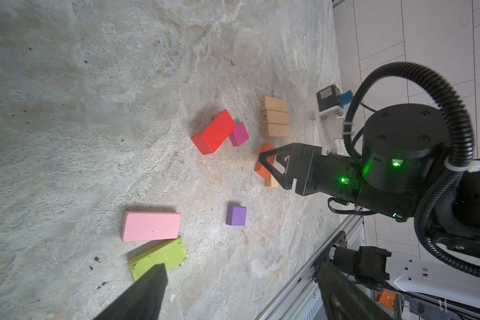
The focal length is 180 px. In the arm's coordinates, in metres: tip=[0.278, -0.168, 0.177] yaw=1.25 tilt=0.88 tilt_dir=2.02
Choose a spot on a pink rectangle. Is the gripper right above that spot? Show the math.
Pink rectangle: pixel (146, 226)
Going straight down, the gripper lands at: (153, 228)
Gap right in the picture ≈ -0.009 m
Gap up in the picture ≈ 0.003 m
Picture right, in the arm's axes = (cos(yaw), sin(yaw)) = (cos(1.25), sin(1.25)) = (0.315, 0.949)
Picture up, in the arm's axes = (-sin(yaw), cos(yaw)) = (-0.949, 0.315)
Move = gap right × picture right + gap up × picture up = -0.009 × (0.315, 0.949) + 0.003 × (-0.949, 0.315) = (-0.006, -0.008) m
Goal = tip + move = (0.278, -0.168) + (-0.006, -0.008) = (0.272, -0.176) m
Length of the move = √((-0.006)² + (-0.008)²) = 0.010 m
Lined up (within 0.02 m)? 0.010 < 0.02, so yes
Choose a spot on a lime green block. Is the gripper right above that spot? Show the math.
Lime green block: pixel (169, 254)
Going straight down, the gripper lands at: (153, 228)
Gap right in the picture ≈ 0.020 m
Gap up in the picture ≈ -0.030 m
Picture right, in the arm's axes = (cos(yaw), sin(yaw)) = (cos(1.25), sin(1.25)) = (0.315, 0.949)
Picture up, in the arm's axes = (-sin(yaw), cos(yaw)) = (-0.949, 0.315)
Move = gap right × picture right + gap up × picture up = 0.020 × (0.315, 0.949) + (-0.030) × (-0.949, 0.315) = (0.035, 0.010) m
Goal = tip + move = (0.278, -0.168) + (0.035, 0.010) = (0.313, -0.158) m
Length of the move = √(0.035² + 0.010²) = 0.036 m
Lined up (within 0.02 m)? 0.036 ≥ 0.02, so no
